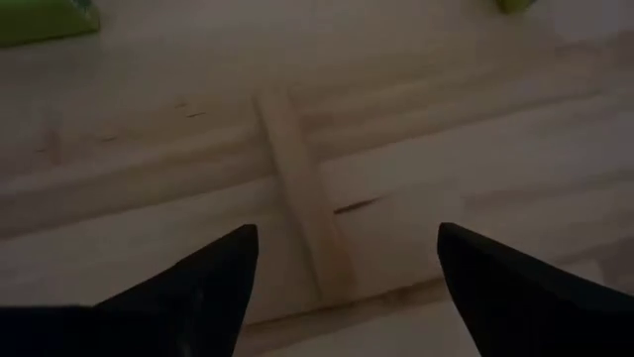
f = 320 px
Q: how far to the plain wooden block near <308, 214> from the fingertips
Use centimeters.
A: About 2.8 centimetres.
